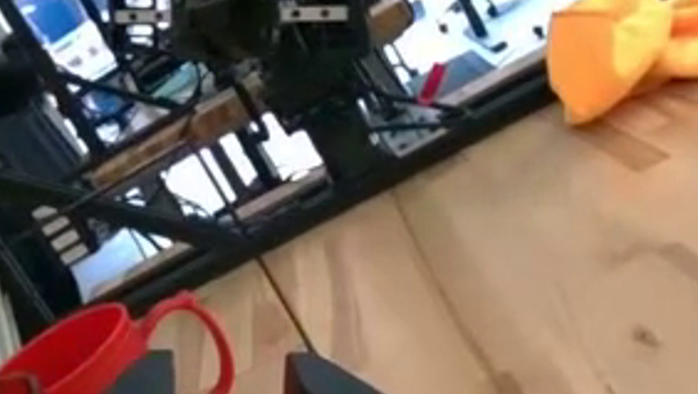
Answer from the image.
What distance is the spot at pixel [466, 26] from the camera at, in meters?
Maybe 4.779 m.
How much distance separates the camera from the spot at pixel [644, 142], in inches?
The spot at pixel [644, 142] sits about 23.8 in away.
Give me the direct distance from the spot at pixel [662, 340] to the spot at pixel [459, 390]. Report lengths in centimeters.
Around 9.8 cm.
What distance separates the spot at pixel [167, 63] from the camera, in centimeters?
About 58.9 cm from the camera.
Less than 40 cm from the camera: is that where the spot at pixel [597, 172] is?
no
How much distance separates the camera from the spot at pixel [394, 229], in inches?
26.7 in from the camera.
